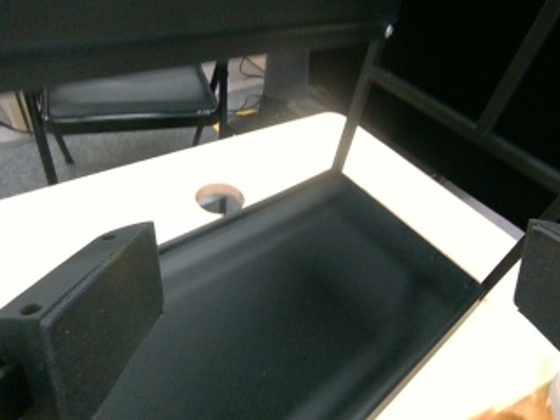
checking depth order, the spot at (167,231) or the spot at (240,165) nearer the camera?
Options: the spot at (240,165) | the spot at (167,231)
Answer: the spot at (167,231)
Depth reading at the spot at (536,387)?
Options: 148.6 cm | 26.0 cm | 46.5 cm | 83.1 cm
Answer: 26.0 cm
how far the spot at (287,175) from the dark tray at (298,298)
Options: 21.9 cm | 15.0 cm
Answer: 15.0 cm
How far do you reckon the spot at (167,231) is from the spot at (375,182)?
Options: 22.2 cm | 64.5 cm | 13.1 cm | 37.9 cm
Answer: 22.2 cm
